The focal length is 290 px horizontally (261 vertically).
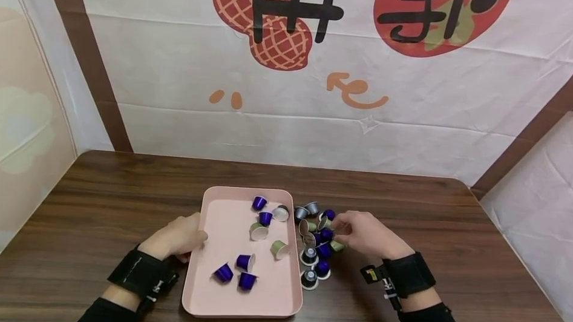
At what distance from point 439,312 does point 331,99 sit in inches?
17.77

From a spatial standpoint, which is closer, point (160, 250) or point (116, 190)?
point (160, 250)

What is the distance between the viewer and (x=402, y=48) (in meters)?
0.557

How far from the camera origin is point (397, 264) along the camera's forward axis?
44.6 centimetres

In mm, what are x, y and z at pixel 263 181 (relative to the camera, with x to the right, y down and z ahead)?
(-55, 54, 696)

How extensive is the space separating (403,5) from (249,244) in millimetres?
555

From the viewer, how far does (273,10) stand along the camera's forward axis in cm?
47.8

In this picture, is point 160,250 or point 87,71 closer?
point 160,250

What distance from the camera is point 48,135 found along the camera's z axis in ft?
1.741

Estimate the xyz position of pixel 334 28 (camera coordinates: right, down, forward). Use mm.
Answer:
(86, -265, 517)

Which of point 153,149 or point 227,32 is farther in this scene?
point 153,149

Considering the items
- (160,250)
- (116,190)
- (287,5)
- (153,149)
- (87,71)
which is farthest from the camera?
(153,149)

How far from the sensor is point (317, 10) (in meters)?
0.487

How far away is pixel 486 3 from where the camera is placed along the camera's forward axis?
0.508m

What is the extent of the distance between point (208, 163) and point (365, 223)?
16.40 inches

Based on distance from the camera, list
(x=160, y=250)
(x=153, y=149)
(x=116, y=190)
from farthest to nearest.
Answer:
(x=153, y=149), (x=116, y=190), (x=160, y=250)

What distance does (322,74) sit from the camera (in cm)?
58.6

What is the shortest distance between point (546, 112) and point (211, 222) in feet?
2.529

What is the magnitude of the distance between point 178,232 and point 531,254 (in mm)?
762

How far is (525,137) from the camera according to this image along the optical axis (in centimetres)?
71.3

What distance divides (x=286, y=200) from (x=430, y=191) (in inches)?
15.88

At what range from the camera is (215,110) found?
2.029 feet

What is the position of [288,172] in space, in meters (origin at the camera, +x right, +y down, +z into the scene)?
(0.005, 0.032, 0.767)
